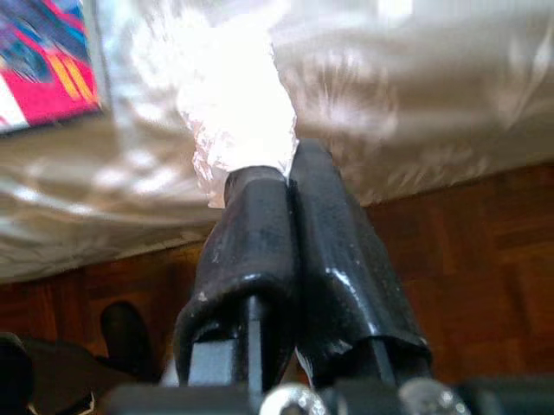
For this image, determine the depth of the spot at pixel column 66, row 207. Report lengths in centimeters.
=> about 26.7 centimeters
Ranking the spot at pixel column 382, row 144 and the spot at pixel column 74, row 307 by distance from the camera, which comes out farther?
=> the spot at pixel column 74, row 307
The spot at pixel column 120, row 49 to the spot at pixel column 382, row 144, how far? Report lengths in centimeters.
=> about 20.4 centimeters
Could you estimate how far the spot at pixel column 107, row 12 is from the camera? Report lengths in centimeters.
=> about 24.1 centimeters
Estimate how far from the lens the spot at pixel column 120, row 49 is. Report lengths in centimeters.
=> about 23.6 centimeters
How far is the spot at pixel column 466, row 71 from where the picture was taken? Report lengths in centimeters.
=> about 24.8 centimeters
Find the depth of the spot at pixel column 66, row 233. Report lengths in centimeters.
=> about 28.3 centimeters
